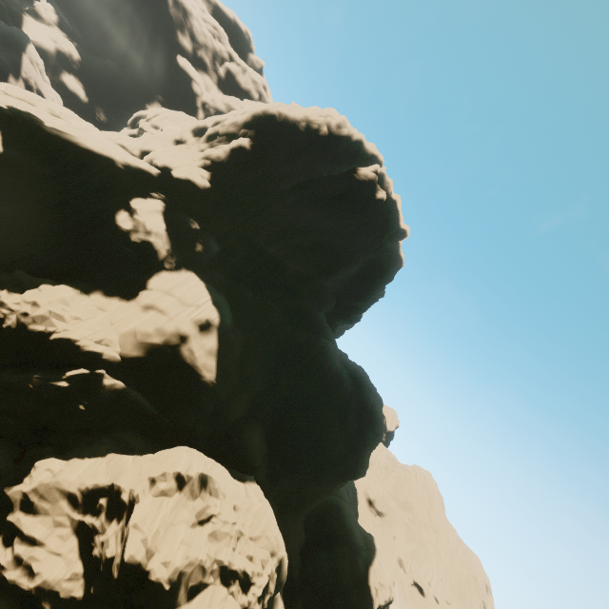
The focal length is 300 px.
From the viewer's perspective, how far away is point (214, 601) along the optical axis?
17219 millimetres

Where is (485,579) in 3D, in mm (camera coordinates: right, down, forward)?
(42602, 64518, 71562)

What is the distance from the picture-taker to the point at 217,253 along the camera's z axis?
3203 cm

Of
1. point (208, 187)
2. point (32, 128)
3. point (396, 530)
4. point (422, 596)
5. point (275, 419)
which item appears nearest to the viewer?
point (32, 128)

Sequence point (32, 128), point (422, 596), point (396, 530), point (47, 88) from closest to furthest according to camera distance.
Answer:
point (32, 128) → point (47, 88) → point (422, 596) → point (396, 530)

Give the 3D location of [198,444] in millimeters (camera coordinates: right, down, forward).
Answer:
(-9495, 12561, 27250)

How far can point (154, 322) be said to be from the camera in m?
23.0

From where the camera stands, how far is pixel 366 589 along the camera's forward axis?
122ft

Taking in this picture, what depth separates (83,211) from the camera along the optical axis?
22984mm

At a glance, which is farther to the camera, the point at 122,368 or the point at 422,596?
the point at 422,596

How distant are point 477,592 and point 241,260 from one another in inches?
3405

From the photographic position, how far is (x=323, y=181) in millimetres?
31781

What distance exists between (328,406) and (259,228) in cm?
2317

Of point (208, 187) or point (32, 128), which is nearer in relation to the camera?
point (32, 128)

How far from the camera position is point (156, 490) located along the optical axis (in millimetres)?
17125

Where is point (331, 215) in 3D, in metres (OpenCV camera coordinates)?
(2.96, -9.71, 33.22)

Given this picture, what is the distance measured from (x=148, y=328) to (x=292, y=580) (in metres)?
33.6

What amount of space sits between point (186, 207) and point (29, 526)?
986 inches

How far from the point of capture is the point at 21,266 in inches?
829

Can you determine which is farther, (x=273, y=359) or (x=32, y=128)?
(x=273, y=359)

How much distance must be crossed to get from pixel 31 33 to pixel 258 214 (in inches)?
3224

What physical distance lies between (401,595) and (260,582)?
2448 inches

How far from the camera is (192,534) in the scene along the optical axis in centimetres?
1702
